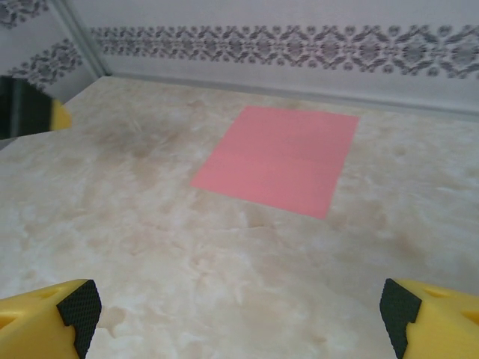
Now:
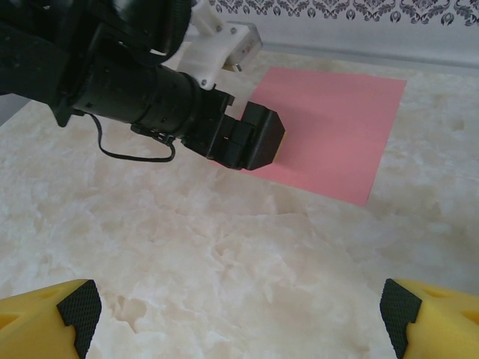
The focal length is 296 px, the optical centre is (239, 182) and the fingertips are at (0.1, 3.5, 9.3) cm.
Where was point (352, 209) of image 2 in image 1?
[313, 222]
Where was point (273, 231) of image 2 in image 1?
[244, 242]
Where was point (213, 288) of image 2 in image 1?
[188, 294]
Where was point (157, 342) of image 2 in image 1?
[134, 345]
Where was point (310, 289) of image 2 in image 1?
[275, 291]
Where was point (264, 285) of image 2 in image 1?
[235, 289]
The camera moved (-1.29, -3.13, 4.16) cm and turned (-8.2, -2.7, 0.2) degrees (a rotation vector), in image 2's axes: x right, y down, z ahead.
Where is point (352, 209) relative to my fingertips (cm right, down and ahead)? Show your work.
Same point in image 1: (313, 222)
Lens distortion: small
Without the rotation = (313, 222) rotated by (8.2, 2.7, -0.2) degrees = (327, 179)
Disparity in y = 179 - 209 = -30 px
Pixels from centre = 179 - 182 = -3 px
Depth = (focal length · move down - pixels from centre · move ahead) / disparity = (296 · (-3.13) - (-3) · 4.16) / (-30) = (-926.48 - (-12.48)) / (-30) = -914 / (-30) = 30.5 cm
Right of the camera = (x - centre x) · depth / focal length = (352 - 239) · 30.5 / 296 = 11.6 cm
Down from the camera = (y - centre y) · depth / focal length = (209 - 182) · 30.5 / 296 = 2.8 cm
From the fingertips = (right, down, depth) - fingertips = (11.6, 2.8, 30.5) - (0.1, 3.5, 9.3) = (11.5, -0.7, 21.2) cm
Would the fingertips close on that exact spot? no
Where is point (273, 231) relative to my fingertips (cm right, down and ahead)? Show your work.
Same point in image 1: (244, 242)
Lens distortion: small
Without the rotation = (244, 242) rotated by (8.2, 2.7, -0.2) degrees = (258, 199)
Disparity in y = 199 - 231 = -32 px
Pixels from centre = 199 - 182 = 17 px
Depth = (focal length · move down - pixels from centre · move ahead) / disparity = (296 · (-3.13) - 17 · 4.16) / (-32) = (-926.48 - 70.72) / (-32) = -997.2 / (-32) = 31.2 cm
Right of the camera = (x - centre x) · depth / focal length = (273 - 239) · 31.2 / 296 = 3.6 cm
Down from the camera = (y - centre y) · depth / focal length = (231 - 182) · 31.2 / 296 = 5.2 cm
From the fingertips = (right, down, depth) - fingertips = (3.6, 5.2, 31.2) - (0.1, 3.5, 9.3) = (3.5, 1.7, 21.9) cm
Would the fingertips close on that exact spot? no
